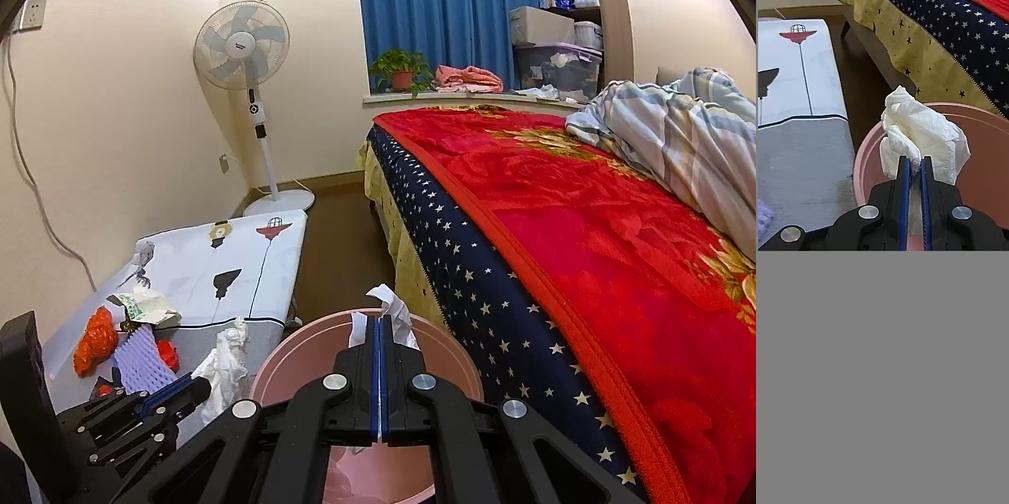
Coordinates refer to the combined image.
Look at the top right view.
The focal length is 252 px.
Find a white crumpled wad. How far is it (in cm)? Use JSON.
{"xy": [924, 133], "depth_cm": 14.0}
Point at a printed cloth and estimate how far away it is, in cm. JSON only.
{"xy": [785, 96], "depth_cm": 30.7}
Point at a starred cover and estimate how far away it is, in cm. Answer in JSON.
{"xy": [997, 47], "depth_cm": 35.5}
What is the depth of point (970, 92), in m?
0.41
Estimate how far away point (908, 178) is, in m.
0.10
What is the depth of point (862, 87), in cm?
101.3
